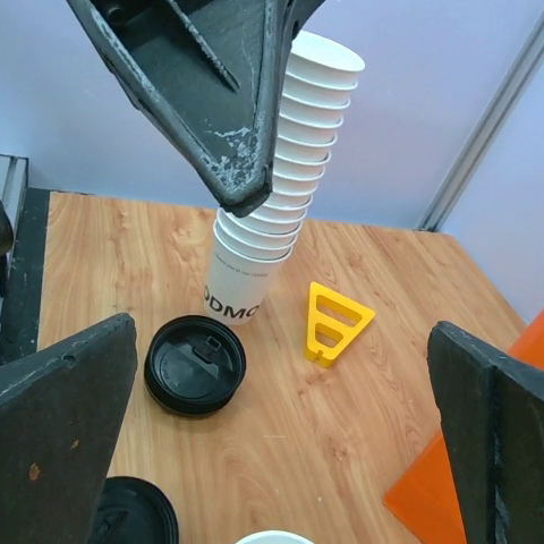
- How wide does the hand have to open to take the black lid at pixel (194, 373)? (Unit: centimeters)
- About 8.9 cm, judging by the image.
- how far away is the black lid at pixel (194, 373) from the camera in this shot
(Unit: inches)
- 17.8 in from the camera.
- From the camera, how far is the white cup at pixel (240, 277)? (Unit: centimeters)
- Close to 51.6 cm.
